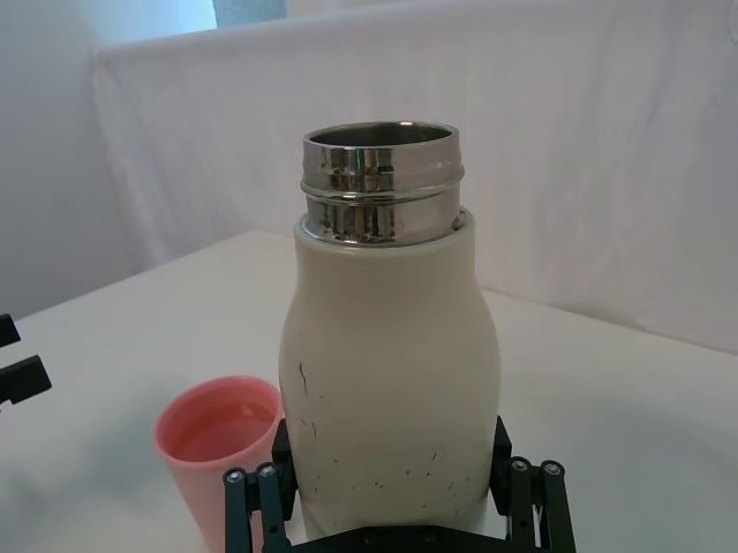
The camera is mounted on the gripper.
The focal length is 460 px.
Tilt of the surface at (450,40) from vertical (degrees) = 2
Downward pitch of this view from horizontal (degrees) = 25
